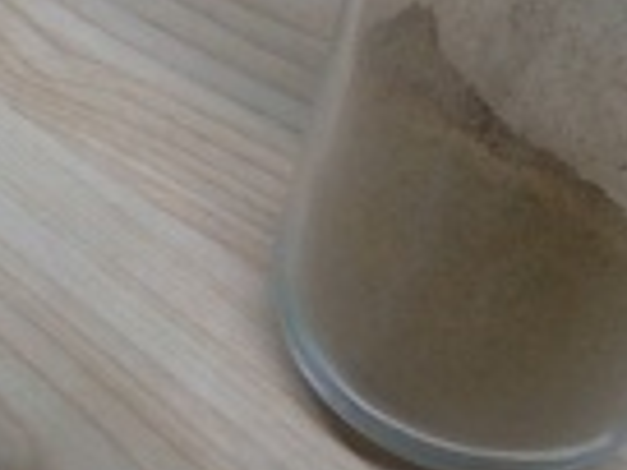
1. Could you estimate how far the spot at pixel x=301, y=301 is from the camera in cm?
8.7
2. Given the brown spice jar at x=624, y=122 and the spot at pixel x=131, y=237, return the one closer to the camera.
brown spice jar at x=624, y=122
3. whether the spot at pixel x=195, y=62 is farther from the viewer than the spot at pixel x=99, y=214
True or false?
True.
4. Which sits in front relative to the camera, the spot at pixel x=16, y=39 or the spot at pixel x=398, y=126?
spot at pixel x=398, y=126
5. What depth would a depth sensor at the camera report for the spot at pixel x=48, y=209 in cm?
10.1
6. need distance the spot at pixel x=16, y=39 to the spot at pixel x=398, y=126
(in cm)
6.5
